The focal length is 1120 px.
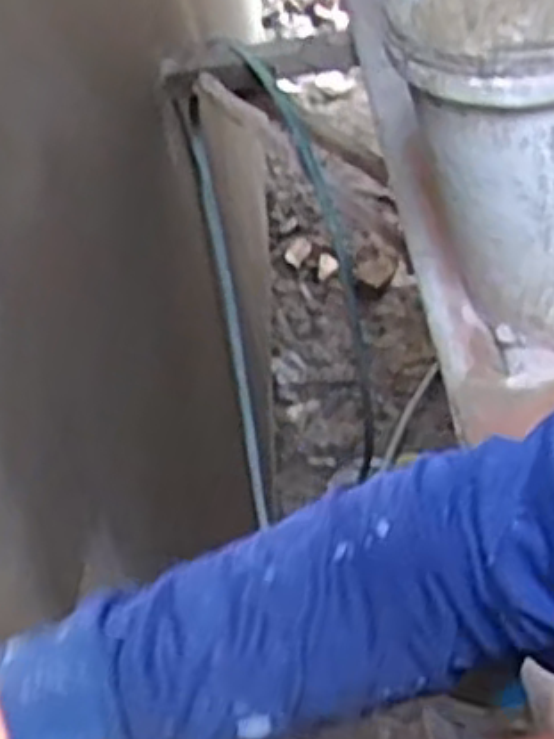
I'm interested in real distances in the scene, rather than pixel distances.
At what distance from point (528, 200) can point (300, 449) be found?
1.98m

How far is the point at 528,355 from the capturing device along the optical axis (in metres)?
1.16

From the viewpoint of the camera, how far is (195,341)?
1606 mm

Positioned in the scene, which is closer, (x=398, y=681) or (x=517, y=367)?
(x=398, y=681)

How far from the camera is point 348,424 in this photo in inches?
109.56

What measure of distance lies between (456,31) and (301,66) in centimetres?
67.7

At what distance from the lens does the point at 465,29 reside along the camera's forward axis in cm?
111.5

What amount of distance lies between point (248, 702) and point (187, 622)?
40 millimetres

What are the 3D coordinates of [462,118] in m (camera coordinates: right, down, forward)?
(0.165, -0.224, 0.988)

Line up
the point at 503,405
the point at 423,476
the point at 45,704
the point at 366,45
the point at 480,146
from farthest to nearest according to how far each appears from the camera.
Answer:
the point at 366,45 → the point at 503,405 → the point at 480,146 → the point at 423,476 → the point at 45,704

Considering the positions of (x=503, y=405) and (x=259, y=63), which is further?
(x=259, y=63)

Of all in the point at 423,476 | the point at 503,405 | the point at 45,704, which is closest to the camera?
the point at 45,704

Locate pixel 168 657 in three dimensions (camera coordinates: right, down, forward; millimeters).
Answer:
(-42, 112, 441)

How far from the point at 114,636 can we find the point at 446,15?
82.7 centimetres

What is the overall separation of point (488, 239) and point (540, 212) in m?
0.07

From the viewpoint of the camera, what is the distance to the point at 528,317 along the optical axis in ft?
3.65

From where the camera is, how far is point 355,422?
2.80 m

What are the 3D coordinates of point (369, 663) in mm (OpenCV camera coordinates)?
(38, 121, 460)

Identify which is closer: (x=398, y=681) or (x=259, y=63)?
(x=398, y=681)

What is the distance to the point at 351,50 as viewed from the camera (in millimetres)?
1762

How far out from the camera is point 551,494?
1.344 ft

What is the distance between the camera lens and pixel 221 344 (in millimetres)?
1769

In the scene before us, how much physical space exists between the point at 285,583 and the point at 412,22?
764mm
